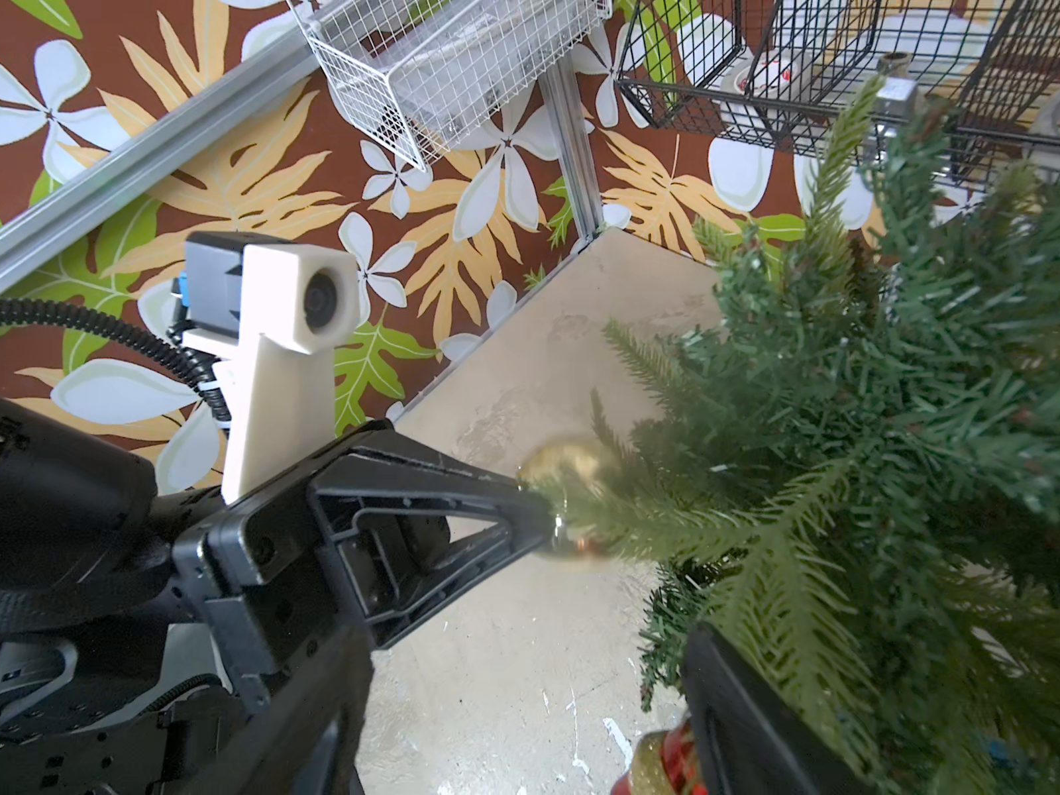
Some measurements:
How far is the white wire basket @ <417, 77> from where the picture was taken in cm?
about 38.4 cm
